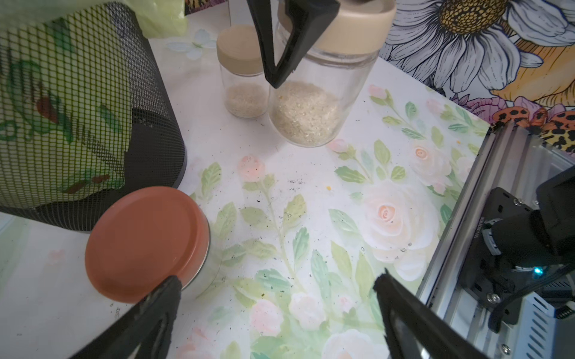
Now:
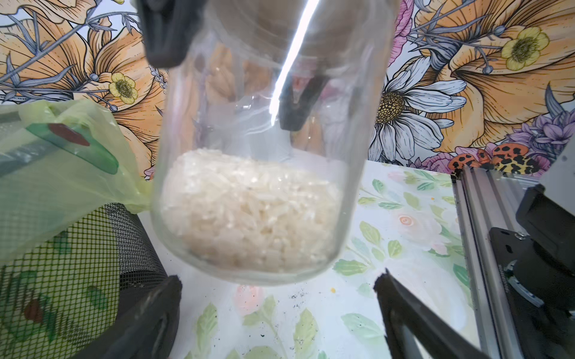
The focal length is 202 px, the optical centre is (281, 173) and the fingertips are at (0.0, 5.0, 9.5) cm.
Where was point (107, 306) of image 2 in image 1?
[121, 130]
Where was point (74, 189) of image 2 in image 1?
out of view
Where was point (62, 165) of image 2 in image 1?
out of view
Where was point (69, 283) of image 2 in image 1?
[81, 90]
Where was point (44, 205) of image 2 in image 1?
out of view
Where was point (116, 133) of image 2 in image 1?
out of view
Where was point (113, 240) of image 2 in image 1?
[124, 64]
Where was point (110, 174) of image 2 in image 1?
out of view
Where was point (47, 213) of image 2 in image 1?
out of view
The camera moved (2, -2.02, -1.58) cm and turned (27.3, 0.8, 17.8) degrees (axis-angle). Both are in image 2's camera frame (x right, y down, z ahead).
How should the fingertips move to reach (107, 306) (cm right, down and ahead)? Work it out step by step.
In image 1: (121, 130)
Lens distortion: small, but non-square pixels can throw off triangulation
Depth ≈ 19.2 cm
Right of the camera ≈ -16.6 cm
Down from the camera ≈ 11.9 cm
From the fingertips = (right, down, depth) − fingertips = (-16.6, 11.9, 19.2) − (0.0, 5.0, 9.5) = (-16.6, 6.9, 9.7) cm
Would closing now pinch that exact spot? no
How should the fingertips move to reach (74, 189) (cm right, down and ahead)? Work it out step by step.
In image 1: out of view, so can't triangulate
Depth ≈ 14.0 cm
Right of the camera = (x − centre x) × depth ÷ focal length = (74 − 281) × 14.0 ÷ 202 = -14.3 cm
Down from the camera = (y − centre y) × depth ÷ focal length = (189 − 173) × 14.0 ÷ 202 = 1.1 cm
From the fingertips = (right, down, depth) − fingertips = (-14.3, 1.1, 14.0) − (0.0, 5.0, 9.5) = (-14.3, -3.9, 4.5) cm
Would closing now pinch that exact spot? no
